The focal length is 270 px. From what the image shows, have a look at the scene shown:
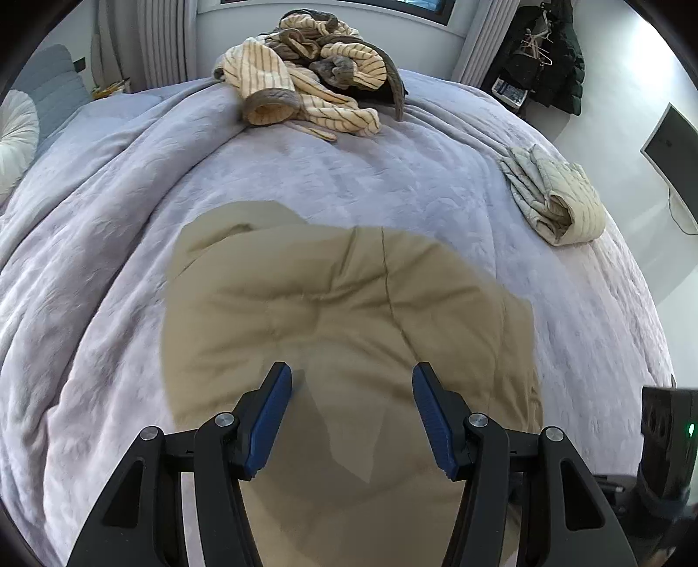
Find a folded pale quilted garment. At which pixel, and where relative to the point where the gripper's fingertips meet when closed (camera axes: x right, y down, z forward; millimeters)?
[554, 196], offset (379, -222, 236)

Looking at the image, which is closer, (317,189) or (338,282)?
(338,282)

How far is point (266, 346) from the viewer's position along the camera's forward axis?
0.140m

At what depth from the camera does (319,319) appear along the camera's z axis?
0.154 m

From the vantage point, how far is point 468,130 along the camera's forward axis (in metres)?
0.593

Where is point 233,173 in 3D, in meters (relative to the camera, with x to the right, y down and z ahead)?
(-0.194, -0.205, 0.380)

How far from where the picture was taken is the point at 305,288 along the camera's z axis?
0.515 ft

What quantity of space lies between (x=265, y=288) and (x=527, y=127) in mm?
1218

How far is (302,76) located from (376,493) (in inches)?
27.31

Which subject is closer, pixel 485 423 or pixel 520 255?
pixel 485 423

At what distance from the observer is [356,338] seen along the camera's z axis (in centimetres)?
14.9

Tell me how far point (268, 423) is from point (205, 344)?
0.242 feet

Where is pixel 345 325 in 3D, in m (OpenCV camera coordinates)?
(-0.003, 0.016, 0.153)

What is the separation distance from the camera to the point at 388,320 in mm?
155

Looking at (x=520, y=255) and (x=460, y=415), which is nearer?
(x=460, y=415)

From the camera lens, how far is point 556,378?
283 mm

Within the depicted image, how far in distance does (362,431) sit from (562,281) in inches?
18.05

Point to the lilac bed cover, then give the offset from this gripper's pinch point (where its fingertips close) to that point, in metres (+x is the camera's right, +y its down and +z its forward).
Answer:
[393, 175], offset (0.073, -0.246, 0.294)

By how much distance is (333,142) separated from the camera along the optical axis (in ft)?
1.496

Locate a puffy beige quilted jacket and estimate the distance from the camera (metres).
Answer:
(349, 297), 0.160 metres

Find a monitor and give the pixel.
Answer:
(672,148)
